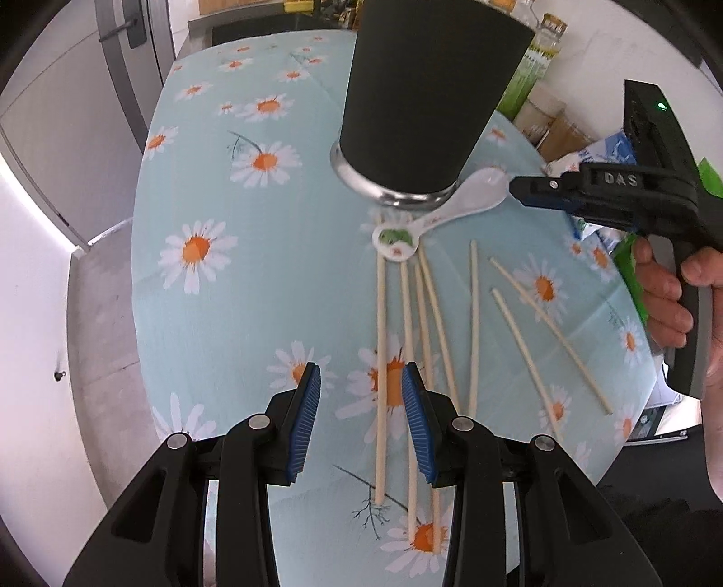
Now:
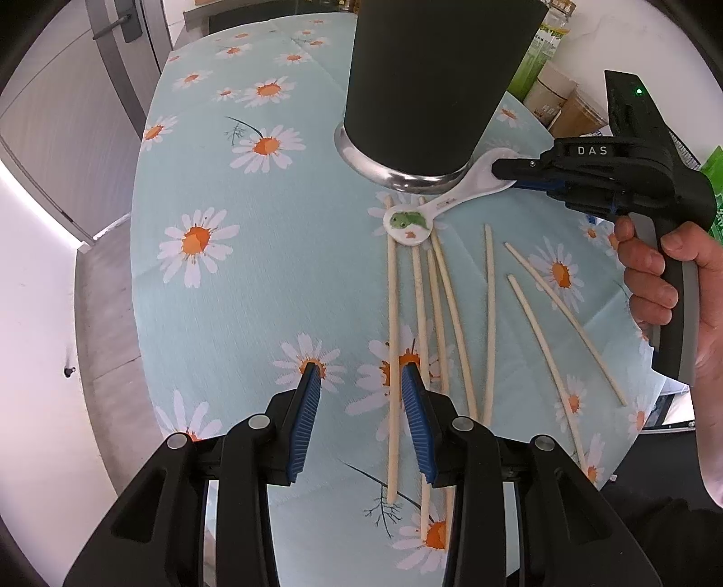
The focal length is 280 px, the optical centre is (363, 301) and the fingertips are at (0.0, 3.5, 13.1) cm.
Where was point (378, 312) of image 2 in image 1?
[367, 322]
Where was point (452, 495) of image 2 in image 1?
[440, 497]
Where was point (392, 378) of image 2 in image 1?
[380, 384]
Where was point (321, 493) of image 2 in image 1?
[312, 495]
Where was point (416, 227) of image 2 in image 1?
[402, 244]
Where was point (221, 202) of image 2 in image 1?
[220, 214]
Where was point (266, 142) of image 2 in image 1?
[265, 157]
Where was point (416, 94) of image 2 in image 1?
[407, 116]
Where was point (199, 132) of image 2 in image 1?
[200, 144]
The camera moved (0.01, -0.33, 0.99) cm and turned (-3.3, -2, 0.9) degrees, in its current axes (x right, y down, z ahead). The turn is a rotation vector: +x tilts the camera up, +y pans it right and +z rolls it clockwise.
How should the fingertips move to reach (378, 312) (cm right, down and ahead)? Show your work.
Match in image 1: (367, 322)
Lens distortion: small
Without the rotation = (367, 322) rotated by (3.3, 2, -0.9) degrees = (377, 306)
Parallax in y = 306 - 312 = -6 px, too small to triangulate
Depth by eye ≈ 16.0 cm
Right of the camera = (x - centre x) × depth / focal length = (378 - 363) × 16.0 / 280 = 0.9 cm
Down from the camera = (y - centre y) × depth / focal length = (312 - 301) × 16.0 / 280 = 0.6 cm
From the fingertips = (right, down, depth) - fingertips = (0.9, 0.6, 16.0) - (0.0, 3.5, 13.1) = (0.9, -2.9, 2.9) cm
Between the fingers? no
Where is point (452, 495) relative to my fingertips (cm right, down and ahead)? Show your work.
Match in image 1: (440, 497)
Lens distortion: significant, but it mostly cancels in the depth
Without the rotation = (440, 497) rotated by (3.3, 2, -0.9) degrees = (450, 474)
Parallax in y = 474 - 495 = -21 px
Pixels from centre = 474 - 301 = 173 px
Depth = (focal length × move down - pixels from centre × move ahead) / parallax = (280 × (-0.33) - 173 × 0.99) / (-21) = (-92.4 - 171.27) / (-21) = -263.67 / (-21) = 12.6 cm
Right of the camera ≈ 5.0 cm
Down from the camera ≈ 11.1 cm
From the fingertips = (right, down, depth) - fingertips = (5.0, 11.1, 12.6) - (0.0, 3.5, 13.1) = (5.0, 7.6, -0.5) cm
Between the fingers? no
